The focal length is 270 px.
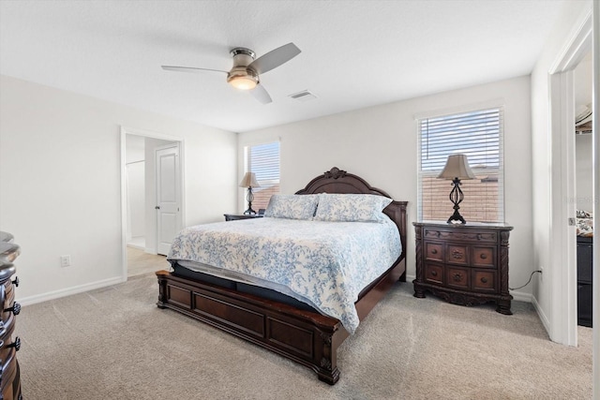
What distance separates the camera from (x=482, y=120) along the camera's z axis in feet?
10.7

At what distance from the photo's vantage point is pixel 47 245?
317 centimetres

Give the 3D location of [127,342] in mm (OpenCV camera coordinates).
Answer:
(-1390, 1145, 2193)

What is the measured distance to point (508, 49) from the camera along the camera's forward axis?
8.14 feet

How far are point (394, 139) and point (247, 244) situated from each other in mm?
2617

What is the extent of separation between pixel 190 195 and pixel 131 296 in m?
2.00

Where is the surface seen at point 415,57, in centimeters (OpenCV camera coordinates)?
(110, -136, 260)

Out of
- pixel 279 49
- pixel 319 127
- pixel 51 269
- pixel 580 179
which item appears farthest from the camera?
pixel 319 127

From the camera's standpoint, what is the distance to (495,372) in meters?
1.79

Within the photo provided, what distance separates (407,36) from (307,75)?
1.08 m

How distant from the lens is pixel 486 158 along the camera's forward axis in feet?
10.6

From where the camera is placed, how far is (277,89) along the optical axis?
132 inches

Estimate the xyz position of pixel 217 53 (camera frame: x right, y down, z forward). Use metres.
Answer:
(-0.77, -1.35, 2.52)

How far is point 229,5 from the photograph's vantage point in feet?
6.27

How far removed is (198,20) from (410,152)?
286 cm

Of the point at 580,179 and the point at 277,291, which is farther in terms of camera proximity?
the point at 580,179

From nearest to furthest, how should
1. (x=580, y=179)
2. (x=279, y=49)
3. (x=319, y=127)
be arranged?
(x=279, y=49) → (x=580, y=179) → (x=319, y=127)

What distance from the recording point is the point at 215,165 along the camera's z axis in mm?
5203

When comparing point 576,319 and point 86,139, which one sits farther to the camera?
point 86,139

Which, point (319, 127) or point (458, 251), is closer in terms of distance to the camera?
point (458, 251)

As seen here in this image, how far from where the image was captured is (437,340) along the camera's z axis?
2.18 m

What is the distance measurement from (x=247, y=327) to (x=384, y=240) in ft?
5.43

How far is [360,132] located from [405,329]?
2728 mm
